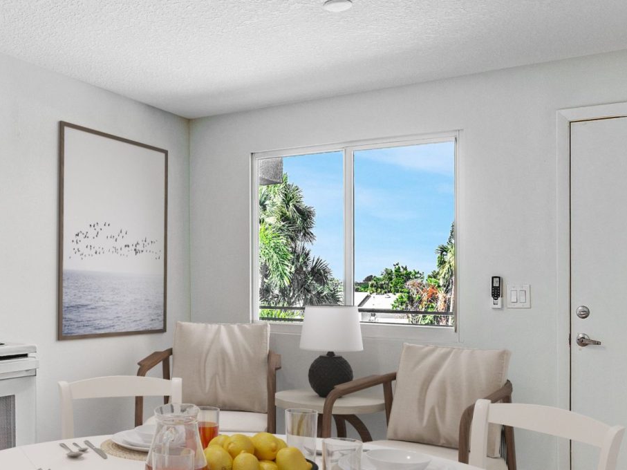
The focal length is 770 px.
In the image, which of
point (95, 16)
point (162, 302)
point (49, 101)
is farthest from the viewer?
point (162, 302)

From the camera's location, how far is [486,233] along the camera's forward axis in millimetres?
4082

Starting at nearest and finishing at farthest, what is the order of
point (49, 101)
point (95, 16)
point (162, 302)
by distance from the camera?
1. point (95, 16)
2. point (49, 101)
3. point (162, 302)

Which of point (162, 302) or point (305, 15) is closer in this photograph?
point (305, 15)

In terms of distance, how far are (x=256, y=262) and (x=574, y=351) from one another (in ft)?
5.97

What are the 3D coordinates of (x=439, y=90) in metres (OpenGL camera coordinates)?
(0.65, 0.76, -4.22)

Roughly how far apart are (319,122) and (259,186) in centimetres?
55

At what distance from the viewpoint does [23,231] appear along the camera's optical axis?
143 inches

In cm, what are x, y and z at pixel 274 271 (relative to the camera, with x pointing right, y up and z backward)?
(-24, -22, -470)

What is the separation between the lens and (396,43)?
355 centimetres

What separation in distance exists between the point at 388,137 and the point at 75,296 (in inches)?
75.1

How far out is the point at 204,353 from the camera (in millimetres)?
4096

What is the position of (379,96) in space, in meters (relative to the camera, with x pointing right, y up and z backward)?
(0.35, 0.77, -4.38)

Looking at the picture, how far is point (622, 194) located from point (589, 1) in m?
1.02

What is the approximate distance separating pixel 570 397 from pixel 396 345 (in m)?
0.87

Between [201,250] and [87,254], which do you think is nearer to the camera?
[87,254]

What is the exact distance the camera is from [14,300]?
11.6 feet

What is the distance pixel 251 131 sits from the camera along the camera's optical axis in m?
4.76

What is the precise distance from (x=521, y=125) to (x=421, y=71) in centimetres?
56

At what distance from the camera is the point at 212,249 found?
4.82 meters

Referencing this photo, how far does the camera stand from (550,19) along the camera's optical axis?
3.34 metres

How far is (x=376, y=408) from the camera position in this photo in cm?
381

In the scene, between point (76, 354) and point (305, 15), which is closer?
point (305, 15)
